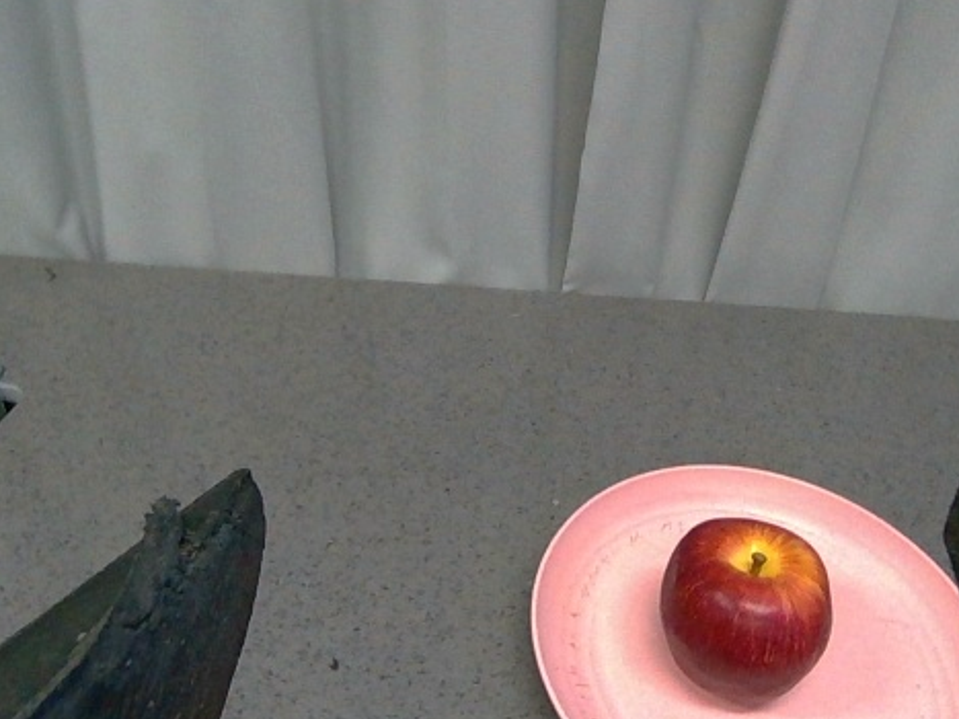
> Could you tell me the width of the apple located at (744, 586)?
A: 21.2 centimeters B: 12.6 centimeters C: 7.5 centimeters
C
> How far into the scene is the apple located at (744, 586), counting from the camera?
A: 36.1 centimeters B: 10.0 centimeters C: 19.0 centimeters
A
